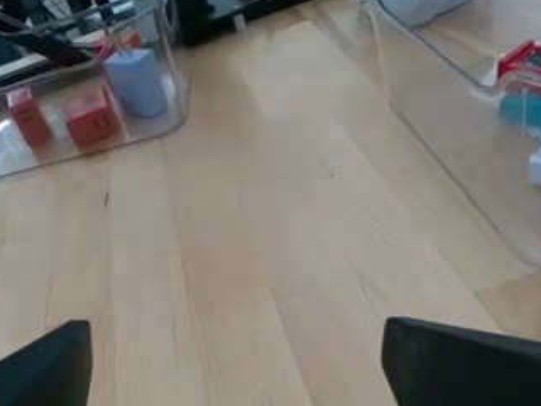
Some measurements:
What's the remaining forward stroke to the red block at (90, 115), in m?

0.417 m along the approach axis.

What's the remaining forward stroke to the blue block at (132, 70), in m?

0.414 m along the approach axis.

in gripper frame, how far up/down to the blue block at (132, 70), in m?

You'd move 0.037 m up.

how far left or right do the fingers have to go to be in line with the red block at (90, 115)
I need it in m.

Probably 0.104 m left.

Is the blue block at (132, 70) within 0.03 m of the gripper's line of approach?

No

